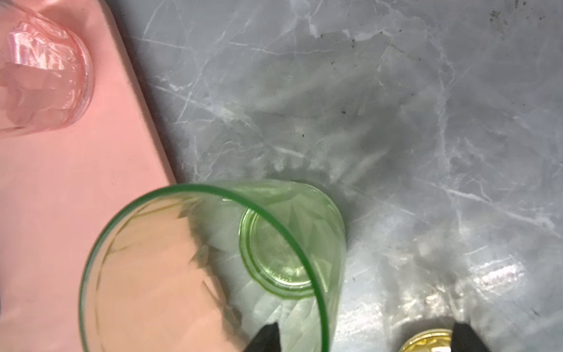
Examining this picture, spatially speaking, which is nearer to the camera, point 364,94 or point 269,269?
point 364,94

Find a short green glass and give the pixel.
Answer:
(207, 278)

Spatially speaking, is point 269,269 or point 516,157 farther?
point 269,269

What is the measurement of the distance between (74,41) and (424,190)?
0.737 feet

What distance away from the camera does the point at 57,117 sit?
220 millimetres

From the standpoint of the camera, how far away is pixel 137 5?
216mm

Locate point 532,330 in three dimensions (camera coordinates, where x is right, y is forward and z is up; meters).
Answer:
(0.135, 0.150, -0.079)

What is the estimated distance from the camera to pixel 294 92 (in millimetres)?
186

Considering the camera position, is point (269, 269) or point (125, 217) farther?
point (269, 269)

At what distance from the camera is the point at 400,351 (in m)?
0.175

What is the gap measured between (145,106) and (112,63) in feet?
0.115

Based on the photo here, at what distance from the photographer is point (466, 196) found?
0.156 metres

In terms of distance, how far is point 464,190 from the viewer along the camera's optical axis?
0.156 meters

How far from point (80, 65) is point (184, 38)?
6.4cm

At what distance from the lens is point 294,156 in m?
0.189

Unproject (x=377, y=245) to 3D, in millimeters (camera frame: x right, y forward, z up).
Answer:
(56, 176, -37)

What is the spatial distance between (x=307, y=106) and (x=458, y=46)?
88 millimetres

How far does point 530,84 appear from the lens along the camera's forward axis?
139mm
